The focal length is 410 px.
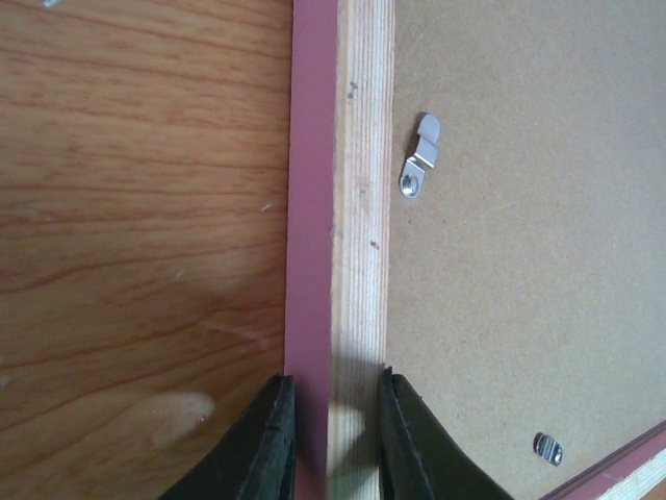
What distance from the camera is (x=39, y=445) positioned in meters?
0.07

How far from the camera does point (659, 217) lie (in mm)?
222

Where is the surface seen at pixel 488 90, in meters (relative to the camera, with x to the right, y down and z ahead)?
(0.052, -0.053, 0.133)

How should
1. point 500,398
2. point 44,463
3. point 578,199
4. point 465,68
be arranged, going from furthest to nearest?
1. point 578,199
2. point 500,398
3. point 465,68
4. point 44,463

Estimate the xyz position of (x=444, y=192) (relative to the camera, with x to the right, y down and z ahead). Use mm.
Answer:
(35, -18, 125)

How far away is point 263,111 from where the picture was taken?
0.10m

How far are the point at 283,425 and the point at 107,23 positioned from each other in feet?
0.27

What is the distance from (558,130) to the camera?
16.0cm

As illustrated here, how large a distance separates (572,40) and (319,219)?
144mm

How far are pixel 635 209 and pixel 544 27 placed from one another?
11.5 cm

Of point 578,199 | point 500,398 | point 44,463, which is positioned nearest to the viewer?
point 44,463

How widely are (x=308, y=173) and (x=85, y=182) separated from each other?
44 mm

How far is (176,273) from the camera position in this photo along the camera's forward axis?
0.278ft

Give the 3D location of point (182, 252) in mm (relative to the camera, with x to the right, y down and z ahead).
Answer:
(-31, 0, 85)

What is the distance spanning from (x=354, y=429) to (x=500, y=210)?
9.5 centimetres

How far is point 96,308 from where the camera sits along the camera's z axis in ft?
0.25

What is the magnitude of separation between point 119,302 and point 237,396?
0.03 meters

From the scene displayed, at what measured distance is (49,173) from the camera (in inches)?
2.82

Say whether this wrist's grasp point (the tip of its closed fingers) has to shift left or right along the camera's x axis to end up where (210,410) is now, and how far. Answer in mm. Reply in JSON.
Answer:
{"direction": "left", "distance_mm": 28}

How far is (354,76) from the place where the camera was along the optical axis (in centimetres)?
8.4

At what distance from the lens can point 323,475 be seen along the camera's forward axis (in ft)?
0.27

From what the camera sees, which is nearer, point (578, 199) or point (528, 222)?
point (528, 222)

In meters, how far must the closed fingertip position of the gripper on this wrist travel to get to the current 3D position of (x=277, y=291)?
0.03

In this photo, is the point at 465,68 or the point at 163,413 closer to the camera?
the point at 163,413

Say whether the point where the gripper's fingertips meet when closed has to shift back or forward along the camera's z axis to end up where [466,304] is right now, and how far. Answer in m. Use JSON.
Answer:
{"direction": "forward", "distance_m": 0.039}

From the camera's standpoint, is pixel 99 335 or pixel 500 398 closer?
pixel 99 335

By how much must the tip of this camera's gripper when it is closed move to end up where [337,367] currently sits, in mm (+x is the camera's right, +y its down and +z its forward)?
(0, -11, -12)
